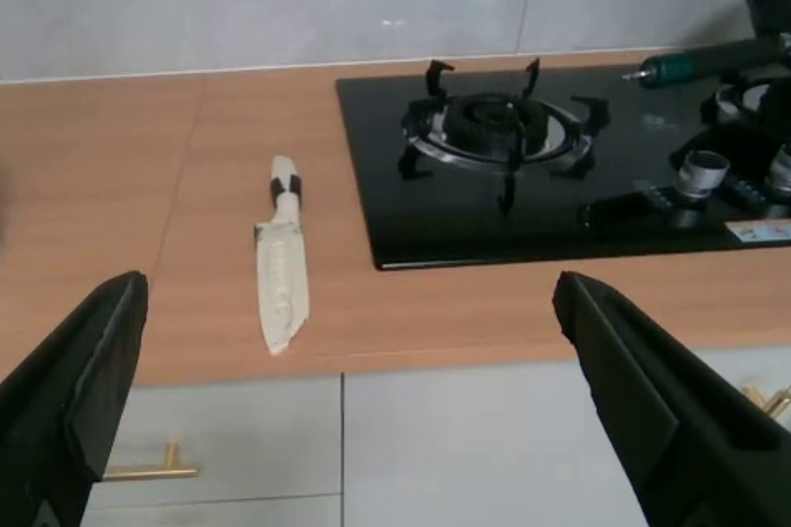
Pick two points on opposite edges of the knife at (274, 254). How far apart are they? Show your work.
Actual size: about 3.7 cm
Opposite edges: (257, 256), (305, 253)
Apparent size = sqrt((305 - 257)^2 + (256 - 253)^2) = 48 px
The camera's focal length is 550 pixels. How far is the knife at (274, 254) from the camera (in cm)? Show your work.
Depth = focal length * actual size / apparent size = 550 * 3.7 / 48 = 42.4 cm
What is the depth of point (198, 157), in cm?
53.8
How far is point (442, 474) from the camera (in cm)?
54.9
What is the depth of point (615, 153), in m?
0.53
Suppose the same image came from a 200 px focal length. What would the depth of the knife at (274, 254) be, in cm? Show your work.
Depth = focal length * actual size / apparent size = 200 * 3.7 / 48 = 15.4 cm
